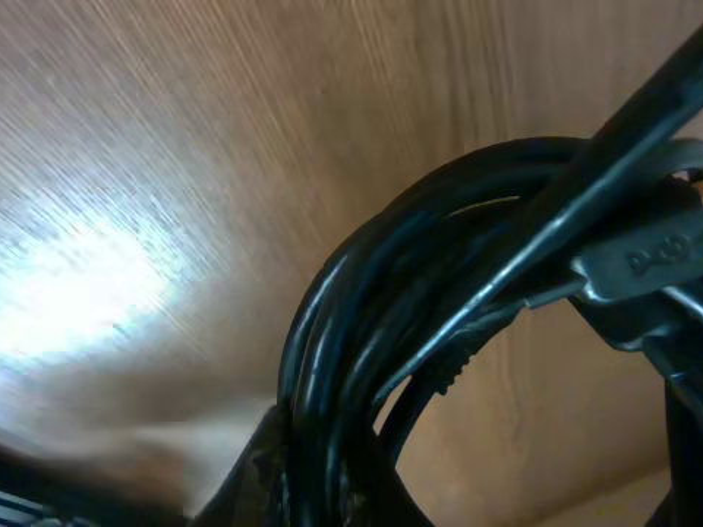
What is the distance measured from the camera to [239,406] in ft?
1.077

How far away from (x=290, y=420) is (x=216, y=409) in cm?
26.3

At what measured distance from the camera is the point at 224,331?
274mm

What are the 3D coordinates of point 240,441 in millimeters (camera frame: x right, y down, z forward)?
(-85, 137, 360)

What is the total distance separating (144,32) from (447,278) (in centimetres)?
14.6

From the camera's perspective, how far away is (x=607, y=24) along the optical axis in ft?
0.722

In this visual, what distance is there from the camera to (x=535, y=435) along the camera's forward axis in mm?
532

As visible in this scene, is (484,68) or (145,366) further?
(145,366)

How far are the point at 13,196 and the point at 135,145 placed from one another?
5.4 centimetres

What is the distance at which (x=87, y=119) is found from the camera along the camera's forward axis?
0.175 m

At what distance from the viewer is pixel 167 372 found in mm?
282

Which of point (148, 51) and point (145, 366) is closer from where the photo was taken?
point (148, 51)

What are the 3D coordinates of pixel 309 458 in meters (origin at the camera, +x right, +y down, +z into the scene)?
(-0.007, 0.033, 0.081)

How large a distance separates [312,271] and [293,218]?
1.52 inches

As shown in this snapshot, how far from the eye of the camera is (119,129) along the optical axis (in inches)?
7.13

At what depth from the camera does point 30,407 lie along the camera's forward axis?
267mm

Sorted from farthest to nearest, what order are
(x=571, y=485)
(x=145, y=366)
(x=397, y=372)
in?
(x=571, y=485) > (x=145, y=366) > (x=397, y=372)
